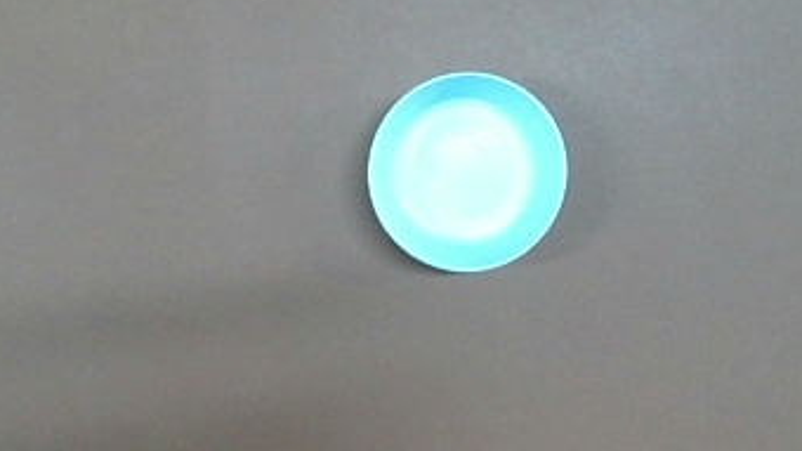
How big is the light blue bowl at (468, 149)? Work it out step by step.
Actual size ≈ 12.5 cm
Opposite edges: (369, 172), (567, 172)
Size in pixels = 567 - 369 = 198 px
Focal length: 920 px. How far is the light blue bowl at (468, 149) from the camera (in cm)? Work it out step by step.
Depth = focal length · actual size / size in pixels = 920 · 12.5 / 198 = 58.1 cm
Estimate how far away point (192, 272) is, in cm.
61.6
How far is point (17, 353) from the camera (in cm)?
63.1
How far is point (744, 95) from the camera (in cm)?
58.1
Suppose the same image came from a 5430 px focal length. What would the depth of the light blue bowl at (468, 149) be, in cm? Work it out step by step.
Depth = focal length · actual size / size in pixels = 5430 · 12.5 / 198 = 342.8 cm
